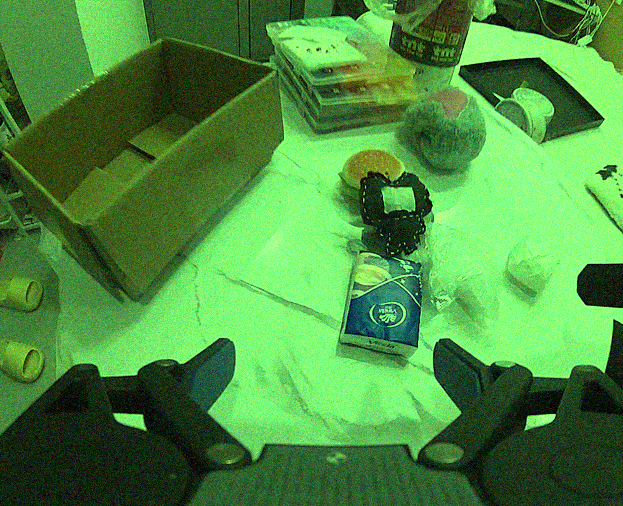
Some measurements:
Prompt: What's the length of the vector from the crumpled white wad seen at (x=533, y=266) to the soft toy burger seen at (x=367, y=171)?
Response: Straight line: 166 mm.

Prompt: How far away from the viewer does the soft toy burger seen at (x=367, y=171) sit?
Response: It's about 317 mm away.

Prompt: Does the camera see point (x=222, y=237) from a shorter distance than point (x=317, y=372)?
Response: no

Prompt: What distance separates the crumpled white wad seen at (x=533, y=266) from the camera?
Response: The depth is 274 mm.

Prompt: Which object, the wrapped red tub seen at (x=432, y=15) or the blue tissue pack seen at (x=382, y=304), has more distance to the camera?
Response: That's the wrapped red tub.

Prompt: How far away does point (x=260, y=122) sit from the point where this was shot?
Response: 293 mm or so.

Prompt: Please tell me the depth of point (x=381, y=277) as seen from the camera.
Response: About 265 mm.

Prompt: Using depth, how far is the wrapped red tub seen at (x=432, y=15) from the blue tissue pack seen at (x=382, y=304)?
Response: About 341 mm.

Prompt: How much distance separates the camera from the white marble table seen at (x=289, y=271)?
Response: I'd say 293 mm.

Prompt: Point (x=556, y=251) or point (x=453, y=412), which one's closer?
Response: Point (x=453, y=412).

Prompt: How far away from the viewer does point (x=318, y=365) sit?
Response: Maybe 250 mm.

